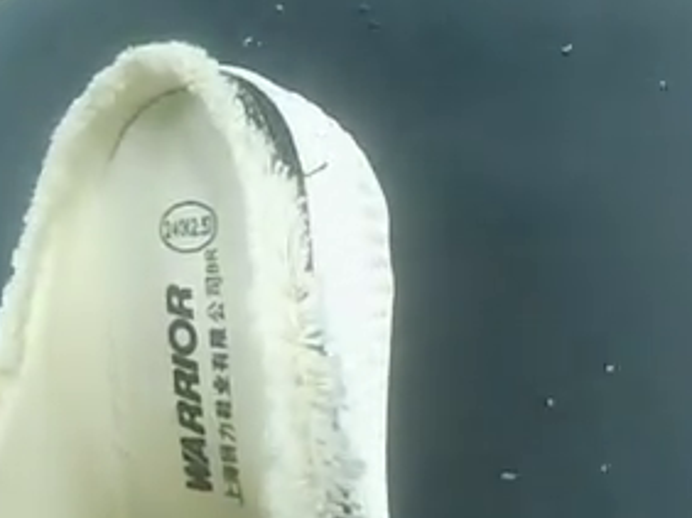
<question>Which would the camera see as farther away: pixel (276, 8) or pixel (582, 342)? Answer in a sentence.</question>
<answer>Pixel (276, 8) sits farther back.</answer>
<question>So how far away from us is pixel (217, 20) in this picture? Answer in a sentence.</question>
<answer>It's roughly 23.6 centimeters from the lens.</answer>
<question>How far does the camera sit from pixel (492, 477)? Answer in a sentence.</question>
<answer>It's 17.2 centimeters away.</answer>
<question>I want to know how far pixel (550, 369) is from the camera. Tell me briefly.</question>
<answer>Maybe 17.5 centimeters.</answer>
<question>From where the camera is, is pixel (276, 25) the more distant one compared to pixel (639, 344)?</question>
<answer>yes</answer>
<question>Calculate the distance from pixel (217, 20) to pixel (276, 25). Answer in a sentence.</question>
<answer>That's roughly 3.4 centimeters.</answer>
